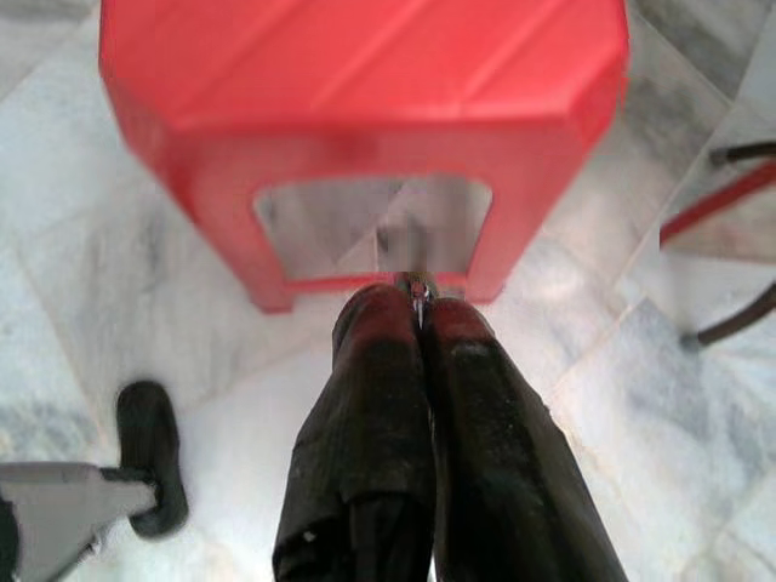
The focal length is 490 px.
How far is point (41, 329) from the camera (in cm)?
65.4
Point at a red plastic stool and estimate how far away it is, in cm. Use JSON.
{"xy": [240, 97], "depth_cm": 23.3}
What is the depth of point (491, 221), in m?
0.358
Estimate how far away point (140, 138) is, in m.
0.250
